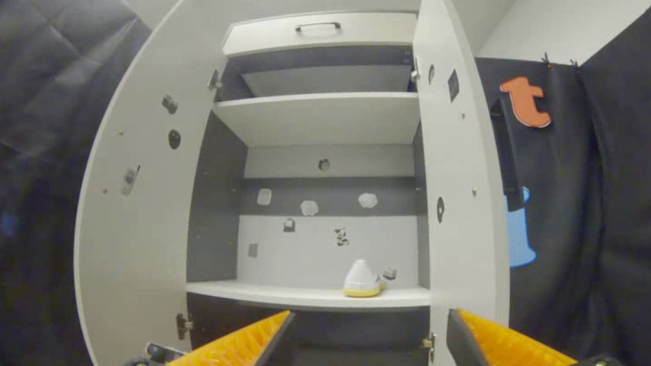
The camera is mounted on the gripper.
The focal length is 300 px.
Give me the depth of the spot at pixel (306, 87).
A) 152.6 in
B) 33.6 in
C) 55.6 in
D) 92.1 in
B
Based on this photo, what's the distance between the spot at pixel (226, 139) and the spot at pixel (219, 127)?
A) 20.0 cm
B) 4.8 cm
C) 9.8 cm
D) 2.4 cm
B
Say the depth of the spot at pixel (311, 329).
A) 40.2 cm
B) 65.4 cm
B
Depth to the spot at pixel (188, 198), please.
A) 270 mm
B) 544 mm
B
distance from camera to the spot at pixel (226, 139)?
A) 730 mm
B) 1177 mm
A
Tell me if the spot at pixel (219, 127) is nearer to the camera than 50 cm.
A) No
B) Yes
A
